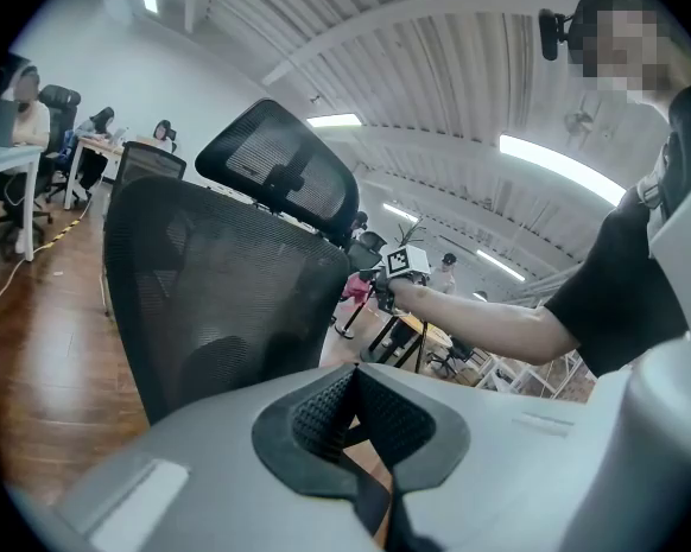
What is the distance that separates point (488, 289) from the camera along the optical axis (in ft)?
13.626

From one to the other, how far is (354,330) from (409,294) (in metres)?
2.174

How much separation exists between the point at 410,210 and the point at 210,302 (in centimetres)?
499.8

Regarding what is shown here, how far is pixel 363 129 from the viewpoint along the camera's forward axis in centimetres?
263.5

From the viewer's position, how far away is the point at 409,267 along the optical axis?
0.377 metres

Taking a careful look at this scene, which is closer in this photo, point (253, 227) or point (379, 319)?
point (253, 227)

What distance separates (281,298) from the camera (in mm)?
367

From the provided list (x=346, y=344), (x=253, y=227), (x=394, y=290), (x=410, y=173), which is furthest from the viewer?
(x=410, y=173)

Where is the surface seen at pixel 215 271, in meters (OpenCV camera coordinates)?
(-0.209, -0.008, 0.254)

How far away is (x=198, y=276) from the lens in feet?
0.761

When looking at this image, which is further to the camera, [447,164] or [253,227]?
[447,164]

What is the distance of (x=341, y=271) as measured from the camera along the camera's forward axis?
1.641ft

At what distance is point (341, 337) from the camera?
2155 mm

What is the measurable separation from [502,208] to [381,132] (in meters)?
2.434

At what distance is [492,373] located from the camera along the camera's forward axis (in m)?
2.181

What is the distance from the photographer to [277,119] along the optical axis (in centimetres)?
22.1

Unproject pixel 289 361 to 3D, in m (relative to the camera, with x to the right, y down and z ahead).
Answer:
(-0.138, 0.208, 0.402)

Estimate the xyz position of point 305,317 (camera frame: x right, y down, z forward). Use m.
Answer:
(-0.098, 0.102, 0.428)

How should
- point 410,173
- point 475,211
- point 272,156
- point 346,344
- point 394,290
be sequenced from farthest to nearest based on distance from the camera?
point 410,173, point 475,211, point 346,344, point 394,290, point 272,156

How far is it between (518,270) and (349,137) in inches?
184.62

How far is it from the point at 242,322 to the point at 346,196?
0.343 m

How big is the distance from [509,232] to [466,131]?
2.009 m

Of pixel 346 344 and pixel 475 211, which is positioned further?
pixel 475 211
